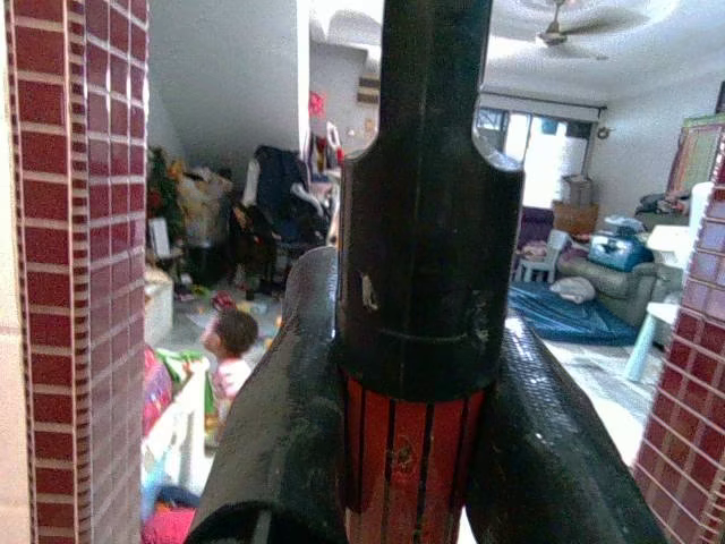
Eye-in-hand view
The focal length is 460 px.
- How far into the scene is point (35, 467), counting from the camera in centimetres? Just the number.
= 55.2
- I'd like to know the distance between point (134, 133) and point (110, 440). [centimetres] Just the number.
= 40.6
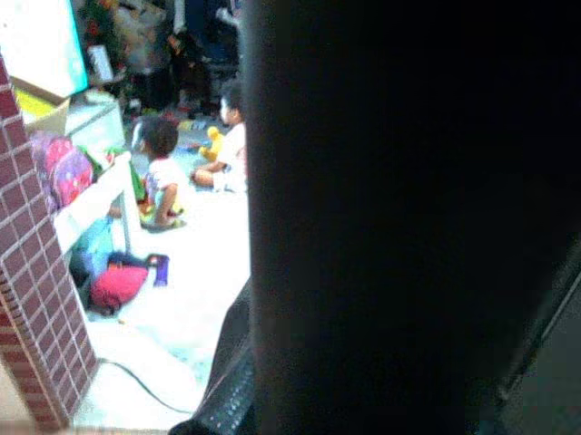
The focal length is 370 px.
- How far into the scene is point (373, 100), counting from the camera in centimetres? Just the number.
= 6.1
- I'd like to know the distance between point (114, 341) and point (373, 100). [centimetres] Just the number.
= 118.3
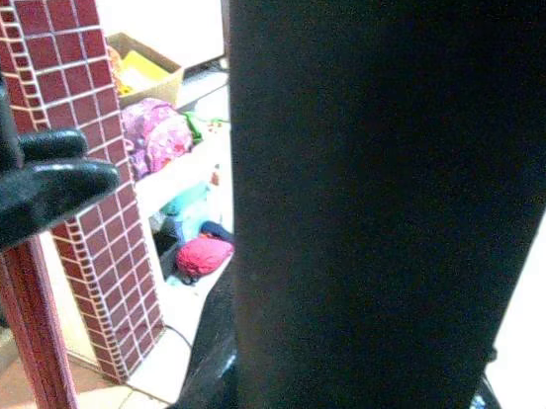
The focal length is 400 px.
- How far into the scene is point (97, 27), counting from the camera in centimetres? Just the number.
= 67.8
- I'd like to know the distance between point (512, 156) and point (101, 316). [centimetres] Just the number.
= 90.9
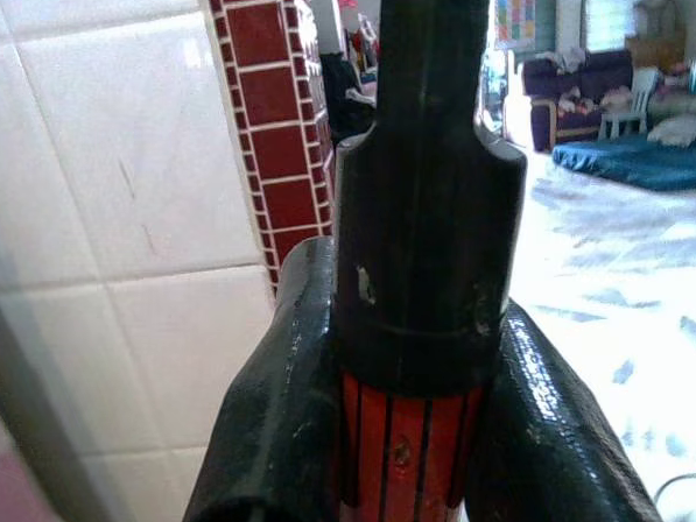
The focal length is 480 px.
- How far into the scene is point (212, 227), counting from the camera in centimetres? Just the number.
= 46.1
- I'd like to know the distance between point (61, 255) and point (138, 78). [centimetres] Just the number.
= 21.2
